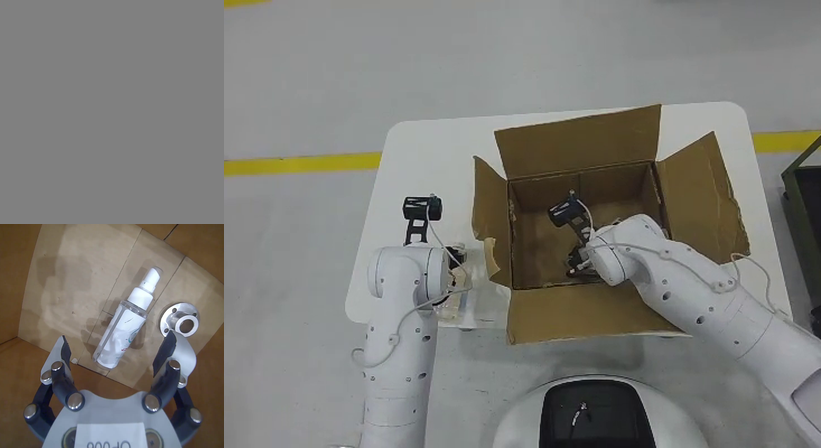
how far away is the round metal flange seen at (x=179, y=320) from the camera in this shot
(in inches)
approx. 4.8 inches
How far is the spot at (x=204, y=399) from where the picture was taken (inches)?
approx. 4.8 inches
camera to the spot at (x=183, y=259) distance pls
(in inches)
approx. 4.5 inches
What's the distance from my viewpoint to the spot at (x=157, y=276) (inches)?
approx. 4.2 inches
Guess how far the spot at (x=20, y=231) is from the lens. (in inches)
approx. 3.8 inches
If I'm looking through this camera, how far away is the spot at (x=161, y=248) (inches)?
approx. 4.5 inches
